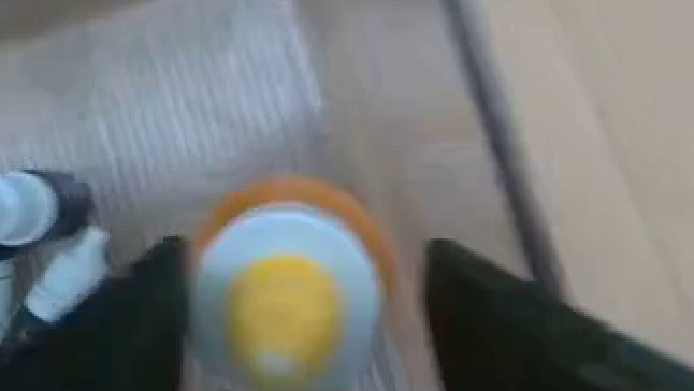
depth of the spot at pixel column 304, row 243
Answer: The camera is 90 millimeters from the spot at pixel column 304, row 243.
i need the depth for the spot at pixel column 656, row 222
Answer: It's 198 millimeters away.
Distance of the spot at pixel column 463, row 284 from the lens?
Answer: The spot at pixel column 463, row 284 sits about 93 millimeters away.
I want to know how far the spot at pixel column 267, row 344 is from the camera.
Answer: 89 millimeters from the camera.
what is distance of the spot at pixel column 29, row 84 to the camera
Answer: Maybe 189 millimeters.
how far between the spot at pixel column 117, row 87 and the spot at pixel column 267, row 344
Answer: Around 125 millimeters.
